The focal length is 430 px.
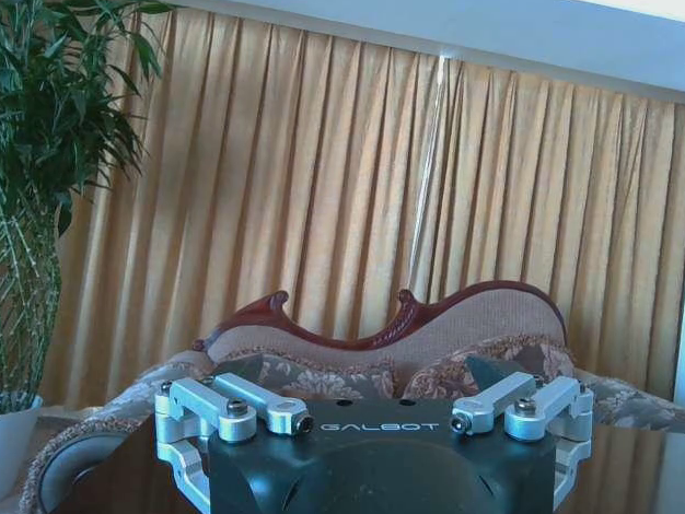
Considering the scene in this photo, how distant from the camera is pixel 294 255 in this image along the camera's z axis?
2.43 m

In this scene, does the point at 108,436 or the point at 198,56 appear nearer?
the point at 108,436

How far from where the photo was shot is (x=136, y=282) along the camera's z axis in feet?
7.65

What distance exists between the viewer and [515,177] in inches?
103.18

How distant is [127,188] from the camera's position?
234.8cm

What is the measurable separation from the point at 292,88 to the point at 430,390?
5.892ft

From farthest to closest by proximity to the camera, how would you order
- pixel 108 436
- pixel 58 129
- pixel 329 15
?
1. pixel 329 15
2. pixel 58 129
3. pixel 108 436

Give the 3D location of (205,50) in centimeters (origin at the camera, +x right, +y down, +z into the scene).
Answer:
(-76.5, -115.0, 240.7)

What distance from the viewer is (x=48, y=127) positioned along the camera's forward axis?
1.60 m

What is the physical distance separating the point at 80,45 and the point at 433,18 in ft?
5.14

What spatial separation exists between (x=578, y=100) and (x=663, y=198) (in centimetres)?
81.7

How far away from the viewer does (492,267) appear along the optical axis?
258.9 centimetres

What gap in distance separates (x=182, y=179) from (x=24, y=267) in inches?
37.29

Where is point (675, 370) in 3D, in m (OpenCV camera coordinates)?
(1.976, 0.672, 2.520)

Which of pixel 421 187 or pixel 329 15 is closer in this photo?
pixel 329 15

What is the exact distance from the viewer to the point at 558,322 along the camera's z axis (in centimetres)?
200.4

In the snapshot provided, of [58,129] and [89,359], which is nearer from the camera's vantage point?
[58,129]

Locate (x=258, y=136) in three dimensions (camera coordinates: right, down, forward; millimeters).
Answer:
(-471, -681, 2436)

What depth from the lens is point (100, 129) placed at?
1.67 m

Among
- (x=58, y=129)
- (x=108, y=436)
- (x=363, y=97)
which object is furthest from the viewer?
(x=363, y=97)

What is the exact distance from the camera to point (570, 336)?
2612 mm

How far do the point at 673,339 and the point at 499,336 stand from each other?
62.51 inches

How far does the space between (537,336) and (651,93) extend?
1.96 m
